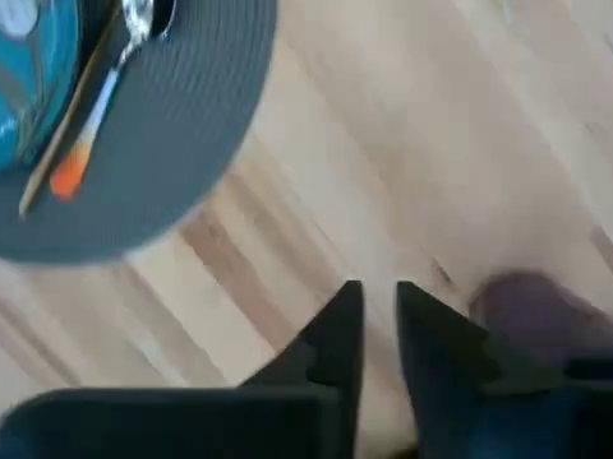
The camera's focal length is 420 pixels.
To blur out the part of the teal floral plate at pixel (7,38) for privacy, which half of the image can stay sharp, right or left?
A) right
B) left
A) right
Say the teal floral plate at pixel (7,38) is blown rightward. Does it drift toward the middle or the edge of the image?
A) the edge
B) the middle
B) the middle
